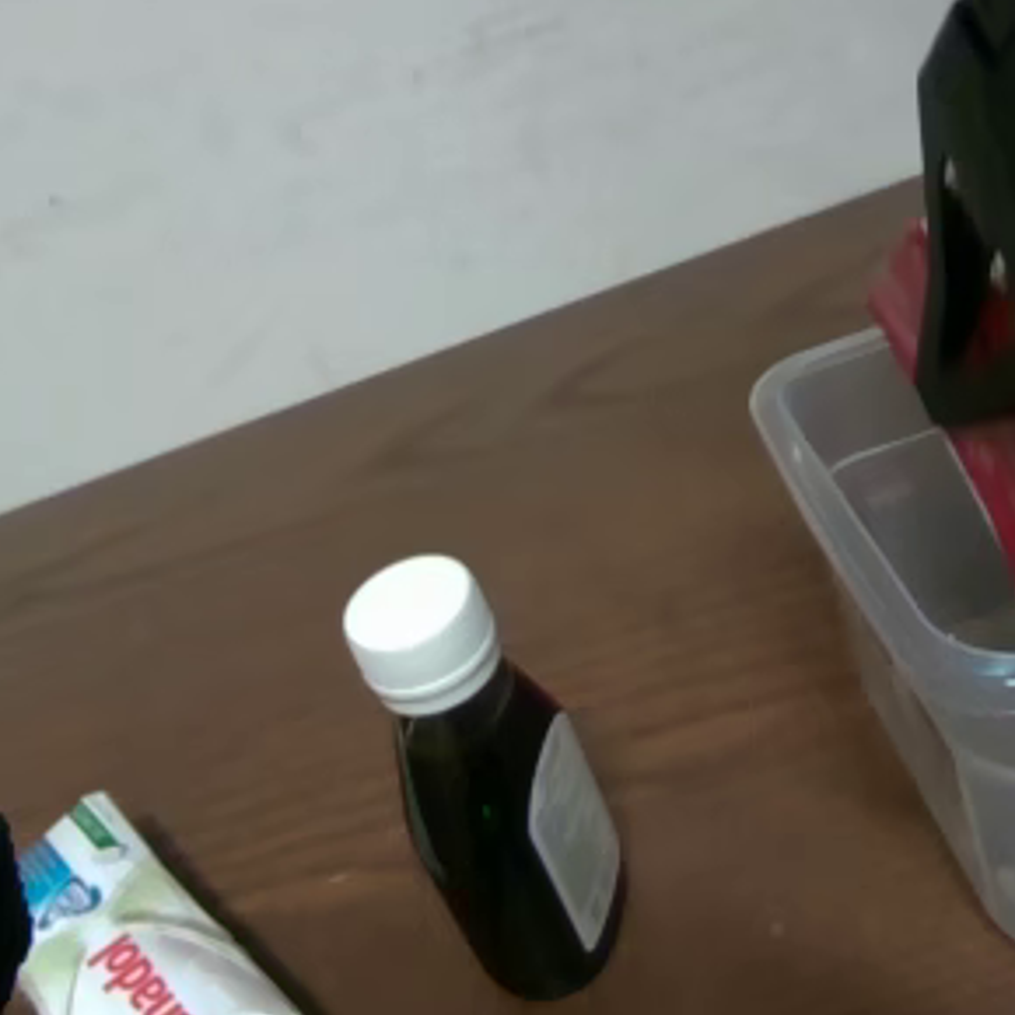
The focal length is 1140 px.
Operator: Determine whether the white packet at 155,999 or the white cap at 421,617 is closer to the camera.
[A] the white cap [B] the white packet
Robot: A
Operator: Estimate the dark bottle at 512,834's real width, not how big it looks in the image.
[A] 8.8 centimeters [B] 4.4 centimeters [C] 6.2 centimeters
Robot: B
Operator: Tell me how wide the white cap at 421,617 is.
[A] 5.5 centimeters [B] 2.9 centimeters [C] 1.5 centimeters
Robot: B
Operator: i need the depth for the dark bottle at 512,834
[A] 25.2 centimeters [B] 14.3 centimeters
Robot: A
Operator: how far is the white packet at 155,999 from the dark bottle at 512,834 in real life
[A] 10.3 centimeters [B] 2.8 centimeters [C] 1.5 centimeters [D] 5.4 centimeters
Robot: A
